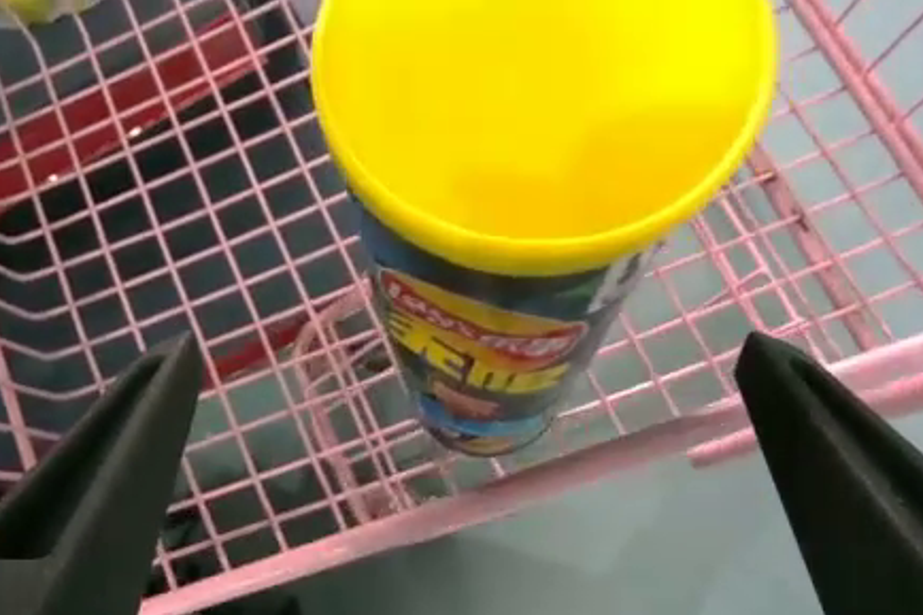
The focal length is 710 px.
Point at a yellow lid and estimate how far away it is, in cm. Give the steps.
Pixel: (539, 122)
Edge pixels: (326, 137), (753, 137)
Span in pixels = 753 − 326 = 427 px
Real span ≈ 6.2 cm
Distance = focal length × real span / span in pixels = 710 × 6.2 / 427 = 10.3 cm
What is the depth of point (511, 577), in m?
0.834
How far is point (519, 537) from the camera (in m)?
0.840
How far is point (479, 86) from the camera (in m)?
0.108
